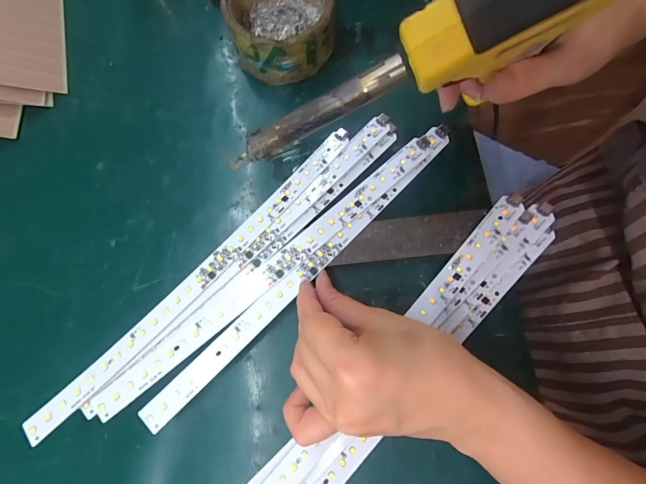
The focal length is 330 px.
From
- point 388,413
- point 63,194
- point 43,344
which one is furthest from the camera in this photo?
point 63,194

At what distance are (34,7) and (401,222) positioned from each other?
0.38m

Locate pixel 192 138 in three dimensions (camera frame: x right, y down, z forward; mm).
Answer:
(-111, -88, 286)

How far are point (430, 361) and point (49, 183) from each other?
0.32m

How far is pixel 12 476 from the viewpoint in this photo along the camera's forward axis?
223 millimetres

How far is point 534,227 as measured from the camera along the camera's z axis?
23.2cm

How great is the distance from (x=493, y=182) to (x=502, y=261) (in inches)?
8.30

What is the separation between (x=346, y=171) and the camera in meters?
0.25

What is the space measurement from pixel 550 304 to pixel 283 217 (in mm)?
254

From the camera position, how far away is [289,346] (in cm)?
24.2

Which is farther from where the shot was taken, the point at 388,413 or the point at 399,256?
the point at 399,256

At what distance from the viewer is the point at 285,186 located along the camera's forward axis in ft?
0.83

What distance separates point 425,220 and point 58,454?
0.30m

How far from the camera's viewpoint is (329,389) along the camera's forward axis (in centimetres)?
16.9

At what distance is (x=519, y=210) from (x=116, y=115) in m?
0.33

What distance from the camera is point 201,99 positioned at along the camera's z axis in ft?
0.97

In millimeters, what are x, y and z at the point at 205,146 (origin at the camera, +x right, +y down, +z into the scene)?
(-100, -81, 284)

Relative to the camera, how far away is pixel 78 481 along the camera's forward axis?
0.725 feet

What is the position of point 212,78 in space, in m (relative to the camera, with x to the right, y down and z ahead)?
(-0.100, -0.146, 0.300)

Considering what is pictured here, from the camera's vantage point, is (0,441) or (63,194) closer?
(0,441)

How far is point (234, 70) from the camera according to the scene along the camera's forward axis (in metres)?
0.30

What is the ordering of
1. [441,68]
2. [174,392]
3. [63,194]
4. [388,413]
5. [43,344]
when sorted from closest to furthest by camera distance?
[441,68] < [388,413] < [174,392] < [43,344] < [63,194]
